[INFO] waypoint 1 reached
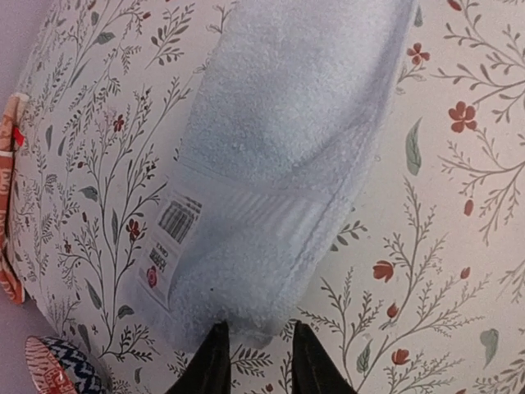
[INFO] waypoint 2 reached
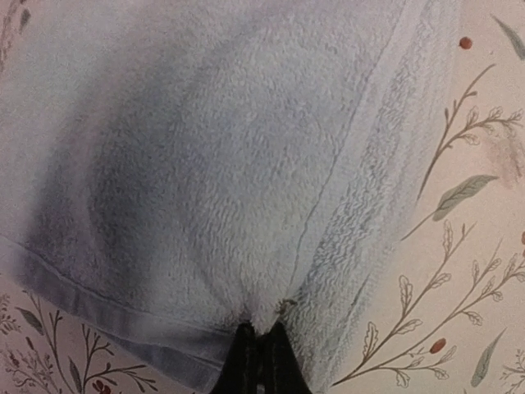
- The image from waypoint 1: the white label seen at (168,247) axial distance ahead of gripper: 8.7 cm
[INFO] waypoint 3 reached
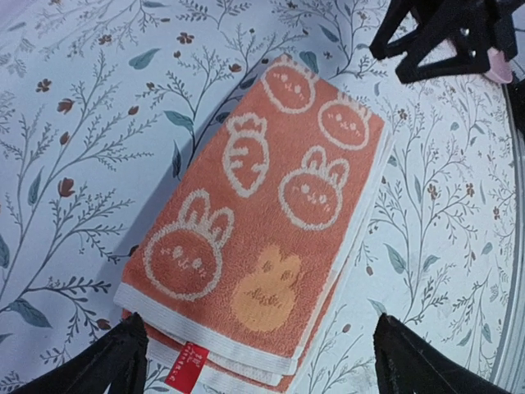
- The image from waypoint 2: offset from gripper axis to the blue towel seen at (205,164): Left by 2.1 cm / up by 5.2 cm
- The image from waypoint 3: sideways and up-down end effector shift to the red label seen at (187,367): Left by 4.3 cm / down by 6.3 cm
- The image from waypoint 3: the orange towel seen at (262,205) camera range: 19.0 cm
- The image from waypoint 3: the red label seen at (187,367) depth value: 13.7 cm
